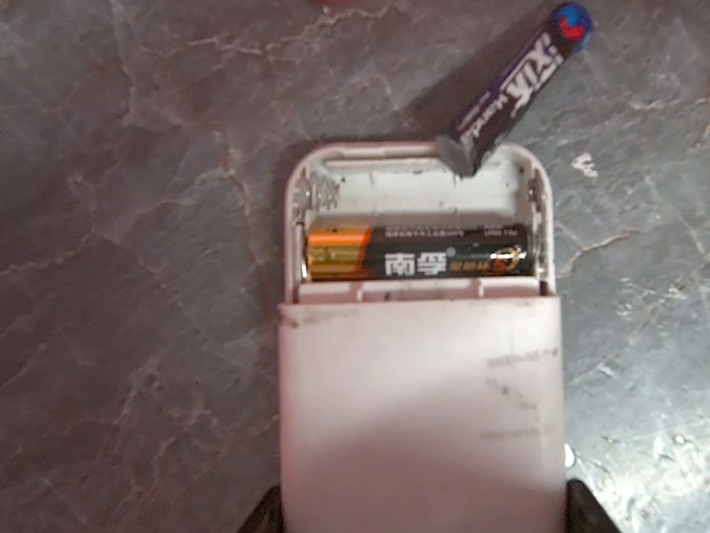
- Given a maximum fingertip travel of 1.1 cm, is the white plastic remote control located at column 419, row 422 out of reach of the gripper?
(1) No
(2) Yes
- (2) Yes
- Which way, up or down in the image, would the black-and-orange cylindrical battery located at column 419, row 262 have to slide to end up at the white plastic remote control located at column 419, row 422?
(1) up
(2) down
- (2) down
